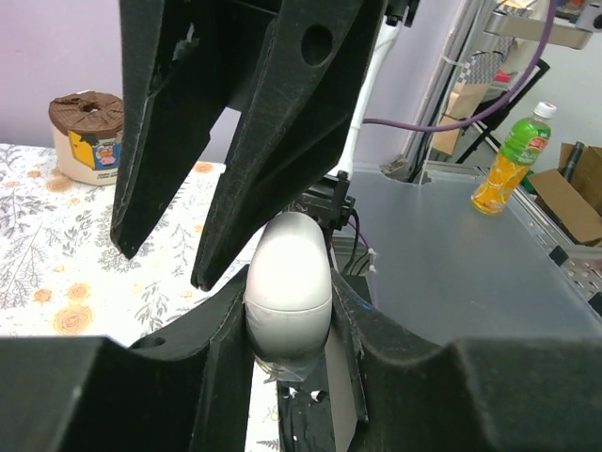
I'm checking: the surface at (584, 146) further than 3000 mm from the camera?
no

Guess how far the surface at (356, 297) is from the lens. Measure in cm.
approximately 11 cm

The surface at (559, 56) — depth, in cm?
approximately 196 cm

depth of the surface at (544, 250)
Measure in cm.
approximately 68 cm

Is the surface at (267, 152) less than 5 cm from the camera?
no

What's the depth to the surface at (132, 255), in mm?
approximately 130 mm

